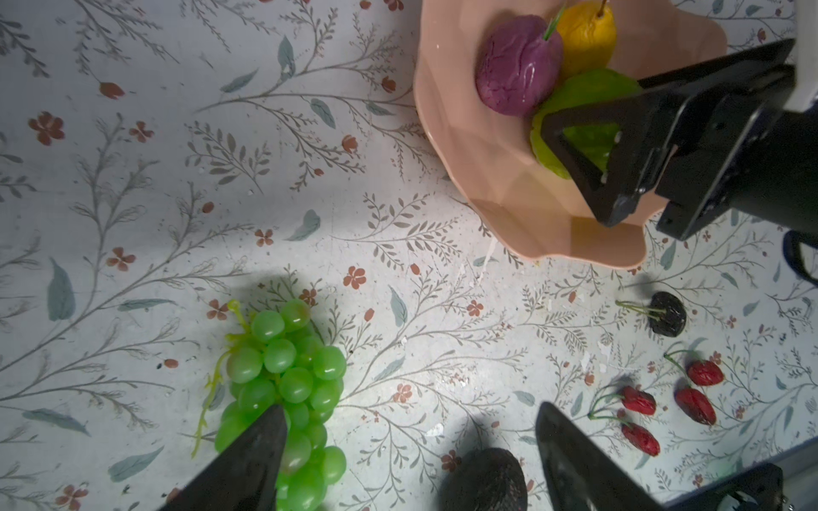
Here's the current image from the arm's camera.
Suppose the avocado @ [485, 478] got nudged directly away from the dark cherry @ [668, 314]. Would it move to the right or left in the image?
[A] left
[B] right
A
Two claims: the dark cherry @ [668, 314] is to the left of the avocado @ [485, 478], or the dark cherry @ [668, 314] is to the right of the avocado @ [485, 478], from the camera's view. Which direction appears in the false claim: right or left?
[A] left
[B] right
A
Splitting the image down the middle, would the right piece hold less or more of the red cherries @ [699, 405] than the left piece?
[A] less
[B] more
B
